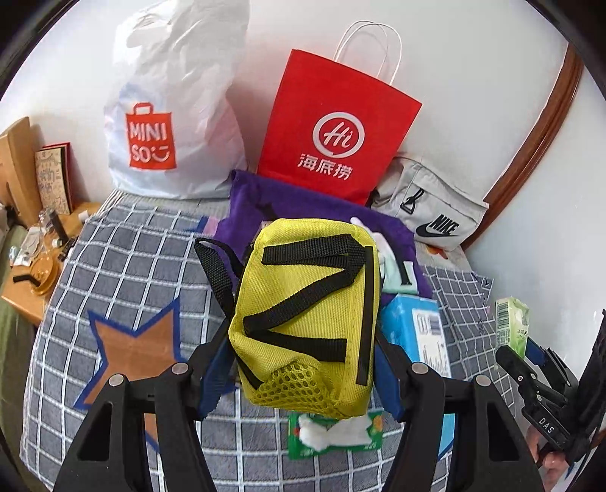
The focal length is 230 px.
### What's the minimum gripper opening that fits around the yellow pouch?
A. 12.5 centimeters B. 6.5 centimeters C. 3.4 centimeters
B. 6.5 centimeters

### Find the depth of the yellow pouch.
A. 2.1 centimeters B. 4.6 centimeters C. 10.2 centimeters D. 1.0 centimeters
C. 10.2 centimeters

